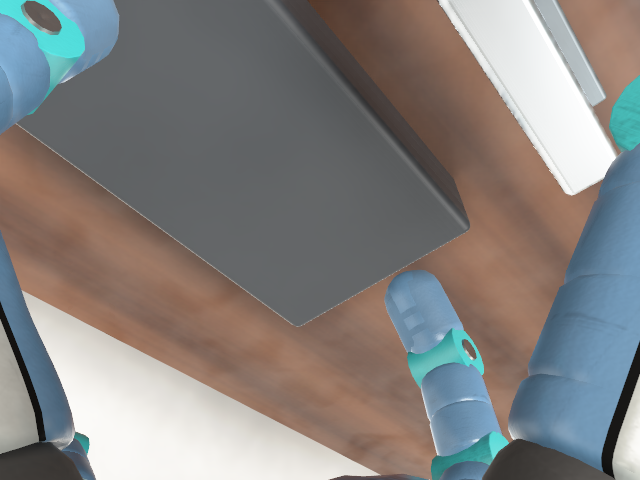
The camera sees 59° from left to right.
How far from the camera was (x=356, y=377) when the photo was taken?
296 mm

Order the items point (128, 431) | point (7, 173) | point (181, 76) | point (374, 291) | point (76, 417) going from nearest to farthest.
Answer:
point (181, 76), point (7, 173), point (374, 291), point (76, 417), point (128, 431)

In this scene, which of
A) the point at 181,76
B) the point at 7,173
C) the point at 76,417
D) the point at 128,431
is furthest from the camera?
the point at 128,431

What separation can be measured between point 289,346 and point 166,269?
2.94 inches

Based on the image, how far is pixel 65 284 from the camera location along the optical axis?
24.2cm

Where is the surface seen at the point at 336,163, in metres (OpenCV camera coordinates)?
(0.005, -0.023, 0.170)

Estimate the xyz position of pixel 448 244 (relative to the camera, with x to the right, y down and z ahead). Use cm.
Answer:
(5.4, 0.2, 23.5)

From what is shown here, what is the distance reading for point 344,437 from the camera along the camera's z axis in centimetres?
33.7

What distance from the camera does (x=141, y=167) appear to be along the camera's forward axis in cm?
16.8

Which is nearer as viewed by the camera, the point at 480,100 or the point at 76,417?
the point at 480,100

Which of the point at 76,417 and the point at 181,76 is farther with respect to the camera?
the point at 76,417

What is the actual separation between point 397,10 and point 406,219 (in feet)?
0.213

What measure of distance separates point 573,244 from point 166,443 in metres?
0.345

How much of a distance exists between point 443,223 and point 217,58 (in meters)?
0.090

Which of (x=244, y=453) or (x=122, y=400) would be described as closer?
(x=122, y=400)

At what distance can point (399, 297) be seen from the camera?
0.464 feet

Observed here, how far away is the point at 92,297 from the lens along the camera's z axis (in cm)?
24.8

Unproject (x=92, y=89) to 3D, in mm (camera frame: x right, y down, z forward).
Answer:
(-61, -40, 151)

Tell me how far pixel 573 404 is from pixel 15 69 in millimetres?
72

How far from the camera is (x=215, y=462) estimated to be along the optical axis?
18.45 inches

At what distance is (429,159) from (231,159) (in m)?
0.067

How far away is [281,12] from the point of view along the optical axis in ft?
0.459

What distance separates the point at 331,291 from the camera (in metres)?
0.208
